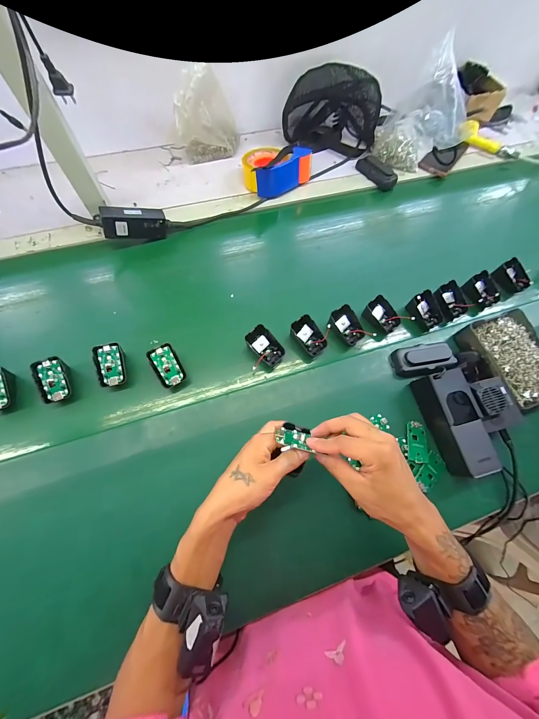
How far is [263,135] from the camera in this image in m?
0.767

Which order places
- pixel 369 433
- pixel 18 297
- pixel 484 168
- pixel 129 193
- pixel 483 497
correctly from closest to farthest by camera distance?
pixel 369 433 < pixel 483 497 < pixel 18 297 < pixel 129 193 < pixel 484 168

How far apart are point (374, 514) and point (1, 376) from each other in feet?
1.857

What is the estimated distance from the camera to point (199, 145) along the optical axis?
682mm

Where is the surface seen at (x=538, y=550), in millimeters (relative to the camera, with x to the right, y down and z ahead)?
(592, 420, 603)

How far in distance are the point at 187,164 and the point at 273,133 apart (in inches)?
10.71

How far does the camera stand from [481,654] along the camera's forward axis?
0.279 meters

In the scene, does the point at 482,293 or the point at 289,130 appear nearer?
the point at 482,293

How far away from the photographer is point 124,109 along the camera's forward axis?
0.649m

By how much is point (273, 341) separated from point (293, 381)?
0.078m

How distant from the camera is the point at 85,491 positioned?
15.16 inches

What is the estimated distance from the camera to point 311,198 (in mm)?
690

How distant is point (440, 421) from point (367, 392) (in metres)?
0.116

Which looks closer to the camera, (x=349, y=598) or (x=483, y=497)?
(x=349, y=598)

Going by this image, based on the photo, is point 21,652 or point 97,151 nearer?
point 21,652

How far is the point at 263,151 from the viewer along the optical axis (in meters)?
0.648

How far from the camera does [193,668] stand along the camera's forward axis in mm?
247

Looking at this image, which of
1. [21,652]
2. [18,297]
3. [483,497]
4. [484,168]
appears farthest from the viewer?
[484,168]

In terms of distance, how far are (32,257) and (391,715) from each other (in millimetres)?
820

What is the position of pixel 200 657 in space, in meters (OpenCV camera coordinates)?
(-0.061, 0.263, 0.242)

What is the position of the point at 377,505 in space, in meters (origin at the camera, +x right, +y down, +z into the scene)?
(0.109, 0.147, 0.277)

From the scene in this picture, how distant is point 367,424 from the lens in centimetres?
30.7

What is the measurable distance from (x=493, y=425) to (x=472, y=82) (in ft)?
3.239
